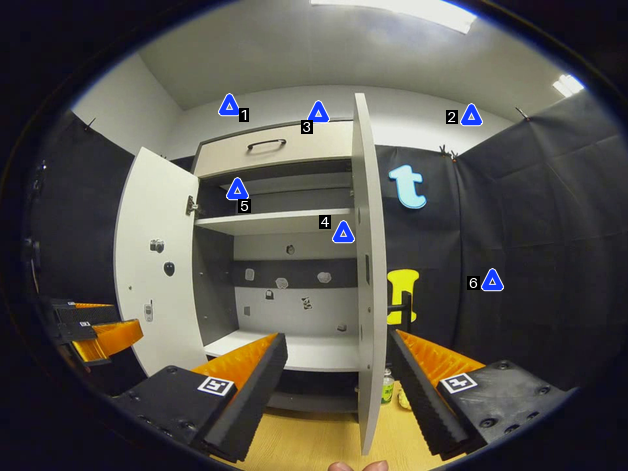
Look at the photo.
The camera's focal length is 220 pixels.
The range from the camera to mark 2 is 4.2 feet.
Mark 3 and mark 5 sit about 4.0 feet from each other.
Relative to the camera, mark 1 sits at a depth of 4.7 feet.
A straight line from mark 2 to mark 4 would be 6.7 feet long.
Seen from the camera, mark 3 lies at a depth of 4.6 feet.
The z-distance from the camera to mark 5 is 2.1 feet.
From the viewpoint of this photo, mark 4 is 2.3 feet away.
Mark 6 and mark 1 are 7.7 feet apart.
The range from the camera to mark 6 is 2.1 feet.
